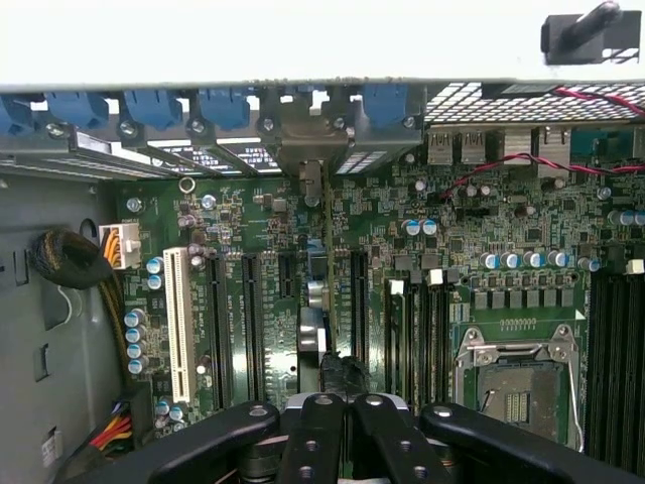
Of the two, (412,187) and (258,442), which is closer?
(258,442)

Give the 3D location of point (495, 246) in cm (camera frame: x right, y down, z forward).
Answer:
(10.1, 0.0, 23.1)

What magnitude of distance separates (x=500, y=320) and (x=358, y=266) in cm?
9.2

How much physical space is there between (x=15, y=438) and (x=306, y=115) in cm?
16.7

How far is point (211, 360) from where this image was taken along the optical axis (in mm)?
230

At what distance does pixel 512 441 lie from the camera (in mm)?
82

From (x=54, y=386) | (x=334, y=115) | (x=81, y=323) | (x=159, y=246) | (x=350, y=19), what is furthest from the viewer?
(x=159, y=246)

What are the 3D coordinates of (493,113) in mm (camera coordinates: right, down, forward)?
(75, -58, 172)

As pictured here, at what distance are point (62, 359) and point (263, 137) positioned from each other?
149 mm

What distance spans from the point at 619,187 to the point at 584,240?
37 millimetres

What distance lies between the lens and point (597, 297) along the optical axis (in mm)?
234

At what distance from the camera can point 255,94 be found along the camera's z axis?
10.9cm

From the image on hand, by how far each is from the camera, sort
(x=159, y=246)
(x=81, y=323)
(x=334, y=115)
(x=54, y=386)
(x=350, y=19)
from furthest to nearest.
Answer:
(x=159, y=246) → (x=81, y=323) → (x=54, y=386) → (x=334, y=115) → (x=350, y=19)

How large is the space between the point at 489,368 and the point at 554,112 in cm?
14.6

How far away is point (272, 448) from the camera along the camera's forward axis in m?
0.089

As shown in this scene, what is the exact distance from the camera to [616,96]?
0.374 feet

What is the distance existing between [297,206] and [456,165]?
3.61 inches

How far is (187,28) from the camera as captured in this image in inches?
2.83

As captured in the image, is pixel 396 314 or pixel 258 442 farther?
pixel 396 314

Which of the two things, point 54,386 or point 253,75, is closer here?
point 253,75

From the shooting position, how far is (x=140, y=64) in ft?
0.237

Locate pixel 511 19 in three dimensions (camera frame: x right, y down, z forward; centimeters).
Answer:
(3.6, -4.3, 7.4)

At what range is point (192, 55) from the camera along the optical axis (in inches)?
2.86
